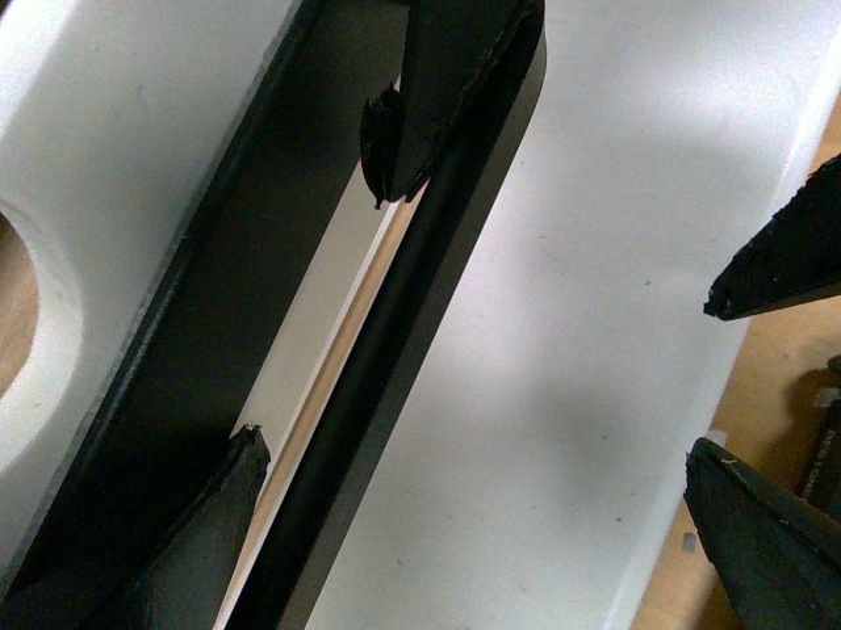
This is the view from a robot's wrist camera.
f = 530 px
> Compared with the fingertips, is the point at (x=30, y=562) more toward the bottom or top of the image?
The point at (x=30, y=562) is nearer the bottom of the image than the fingertips.
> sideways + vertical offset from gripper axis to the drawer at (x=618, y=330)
The gripper should go 7.4 cm right and 4.3 cm down.
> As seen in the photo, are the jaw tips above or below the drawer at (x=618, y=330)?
In the photo, the jaw tips are below the drawer at (x=618, y=330).
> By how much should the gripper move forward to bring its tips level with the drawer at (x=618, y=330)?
Approx. 11.1 cm.
